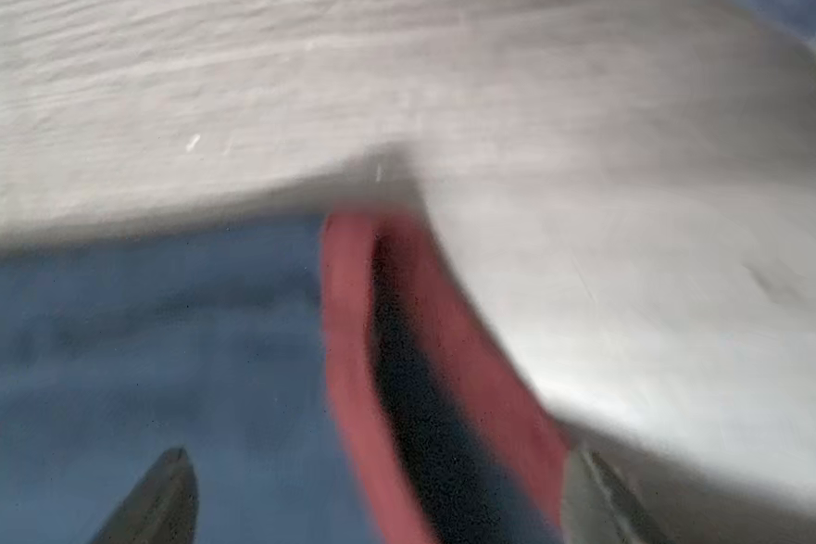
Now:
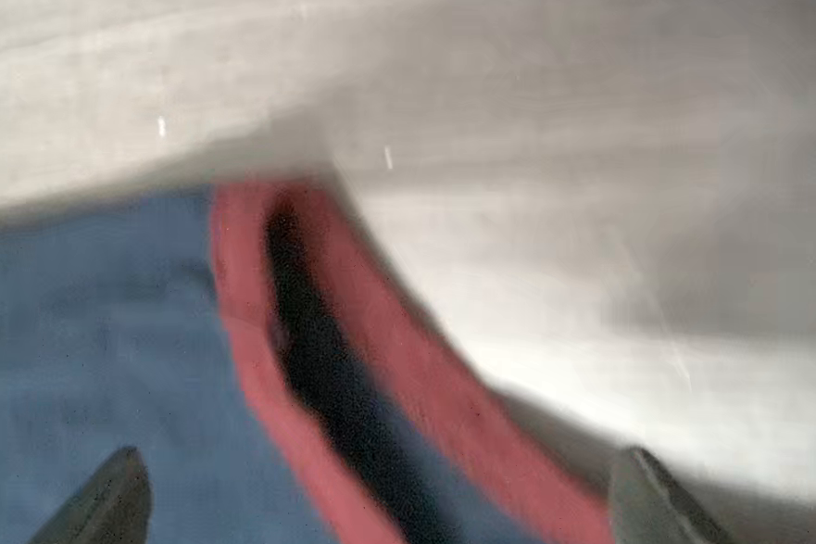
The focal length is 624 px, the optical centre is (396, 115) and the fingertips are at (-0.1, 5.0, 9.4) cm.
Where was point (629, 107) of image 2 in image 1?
[572, 134]
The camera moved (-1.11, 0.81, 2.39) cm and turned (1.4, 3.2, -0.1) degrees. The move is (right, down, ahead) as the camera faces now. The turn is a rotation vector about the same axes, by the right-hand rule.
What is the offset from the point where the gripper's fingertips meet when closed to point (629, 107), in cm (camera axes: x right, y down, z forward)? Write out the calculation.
In image 1: (572, 134)
Lens distortion: small
With the camera's turn undone = (572, 134) rotated by (-1.4, -3.2, 0.1) degrees = (535, 149)
Shift in x = 535 - 629 = -94 px
Pixels from centre = 535 - 396 = 139 px
Depth = (focal length × move right - pixels from centre × move ahead) / shift = (624 × (-1.11) - 139 × 2.39) / (-94) = (-692.64 - 332.21) / (-94) = -1024.85 / (-94) = 10.9 cm
Right of the camera = (x - centre x) × depth / focal length = (629 - 396) × 10.9 / 624 = 4.1 cm
Down from the camera = (y - centre y) × depth / focal length = (107 - 115) × 10.9 / 624 = -0.1 cm
From the fingertips = (right, down, depth) - fingertips = (4.1, -0.1, 10.9) - (-0.1, 5.0, 9.4) = (4.2, -5.1, 1.5) cm
Would closing now pinch that exact spot? no
